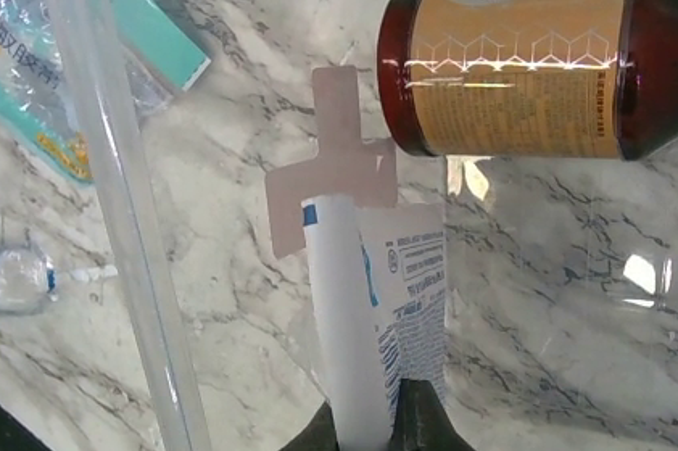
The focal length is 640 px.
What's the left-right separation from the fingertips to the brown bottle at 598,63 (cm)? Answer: Measured sideways from the fingers, the position of the brown bottle at 598,63 is 4.7cm right.
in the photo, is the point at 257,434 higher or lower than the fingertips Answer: The point at 257,434 is lower in the photo.
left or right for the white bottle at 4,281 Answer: Relative to my fingers, the white bottle at 4,281 is on my left.
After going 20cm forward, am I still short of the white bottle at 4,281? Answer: no
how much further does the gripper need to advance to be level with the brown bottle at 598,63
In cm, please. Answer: Along the gripper's pointing direction, the brown bottle at 598,63 lies ahead of the fingertips by 4.4cm.
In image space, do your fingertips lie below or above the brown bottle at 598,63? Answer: In the photo, the fingertips are below the brown bottle at 598,63.
